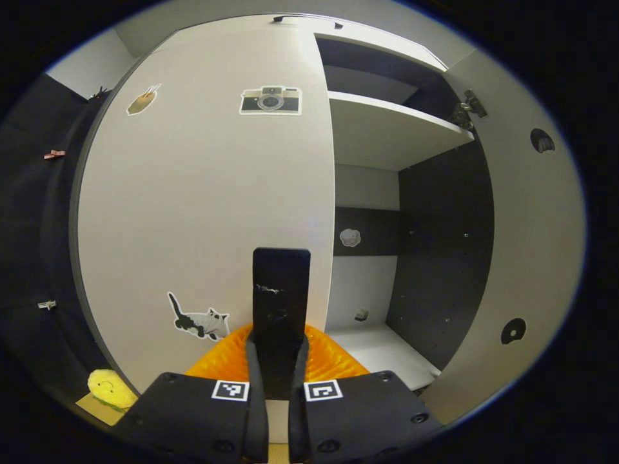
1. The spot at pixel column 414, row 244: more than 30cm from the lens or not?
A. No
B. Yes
B
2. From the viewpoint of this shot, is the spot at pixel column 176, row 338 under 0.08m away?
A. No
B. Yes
A
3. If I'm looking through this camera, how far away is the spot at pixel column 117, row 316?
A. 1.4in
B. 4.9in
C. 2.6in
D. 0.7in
B
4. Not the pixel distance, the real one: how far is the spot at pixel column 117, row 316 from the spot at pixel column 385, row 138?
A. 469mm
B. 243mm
A
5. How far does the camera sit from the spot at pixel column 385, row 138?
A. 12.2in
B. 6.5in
A
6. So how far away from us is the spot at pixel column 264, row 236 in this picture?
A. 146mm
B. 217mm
A
